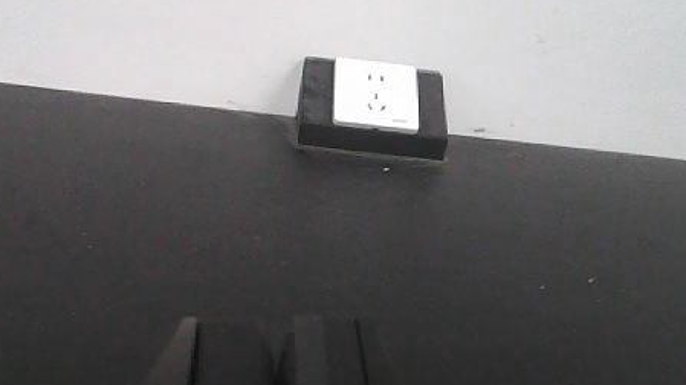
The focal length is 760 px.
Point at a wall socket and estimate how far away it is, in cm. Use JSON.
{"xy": [375, 93], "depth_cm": 75.4}
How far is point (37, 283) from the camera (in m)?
0.449
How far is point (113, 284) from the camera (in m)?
0.458
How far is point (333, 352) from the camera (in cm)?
10.4
